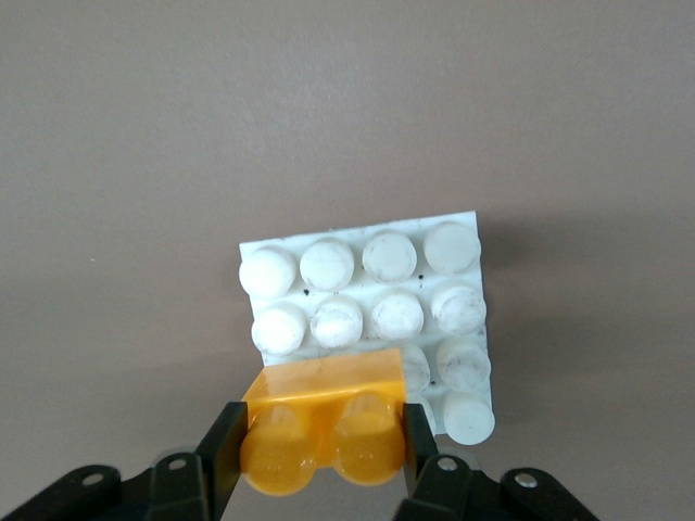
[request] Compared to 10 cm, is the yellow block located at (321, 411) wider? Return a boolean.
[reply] false
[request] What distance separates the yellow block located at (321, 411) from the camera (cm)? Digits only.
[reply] 16.1
